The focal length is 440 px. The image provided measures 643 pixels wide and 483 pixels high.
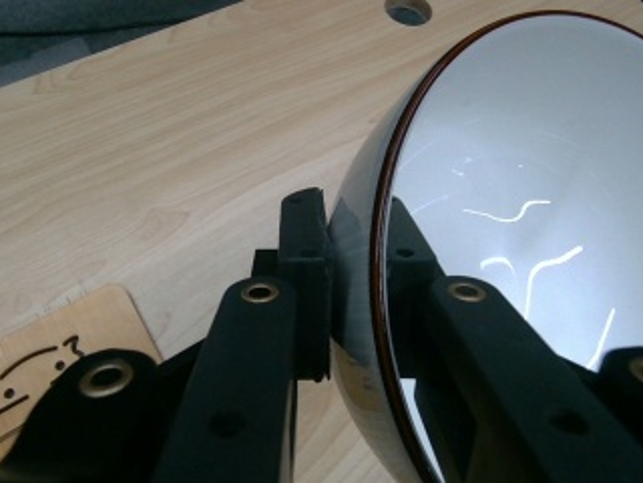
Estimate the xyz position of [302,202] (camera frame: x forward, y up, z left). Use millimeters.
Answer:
(112, 10, 5)

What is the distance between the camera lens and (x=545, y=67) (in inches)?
5.56

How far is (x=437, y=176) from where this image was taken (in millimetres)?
162

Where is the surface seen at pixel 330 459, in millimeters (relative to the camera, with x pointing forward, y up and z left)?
(266, -134, -6)

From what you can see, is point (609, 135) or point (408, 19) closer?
point (609, 135)

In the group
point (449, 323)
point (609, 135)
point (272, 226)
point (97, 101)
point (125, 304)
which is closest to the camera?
point (449, 323)

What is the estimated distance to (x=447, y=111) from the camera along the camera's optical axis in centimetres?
14.7

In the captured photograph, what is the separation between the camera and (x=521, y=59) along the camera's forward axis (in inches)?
5.34

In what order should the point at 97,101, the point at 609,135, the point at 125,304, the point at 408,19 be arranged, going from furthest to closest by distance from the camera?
the point at 408,19
the point at 97,101
the point at 125,304
the point at 609,135

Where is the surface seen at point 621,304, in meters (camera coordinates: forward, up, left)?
(0.171, -0.025, -0.117)

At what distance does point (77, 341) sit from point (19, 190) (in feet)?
0.427

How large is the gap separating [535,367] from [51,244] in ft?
1.073

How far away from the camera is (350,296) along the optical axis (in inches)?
3.57

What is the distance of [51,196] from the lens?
1.039ft

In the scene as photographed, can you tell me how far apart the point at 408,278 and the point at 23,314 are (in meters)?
0.292

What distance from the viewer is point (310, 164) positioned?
35.4cm

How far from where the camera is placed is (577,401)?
0.180 feet

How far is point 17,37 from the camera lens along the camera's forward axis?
4.049 ft

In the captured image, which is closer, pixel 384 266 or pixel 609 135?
pixel 384 266

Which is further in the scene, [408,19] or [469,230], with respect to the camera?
[408,19]

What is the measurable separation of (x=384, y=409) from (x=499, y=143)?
12.1 centimetres

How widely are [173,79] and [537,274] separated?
33.2cm

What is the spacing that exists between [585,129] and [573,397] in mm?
141
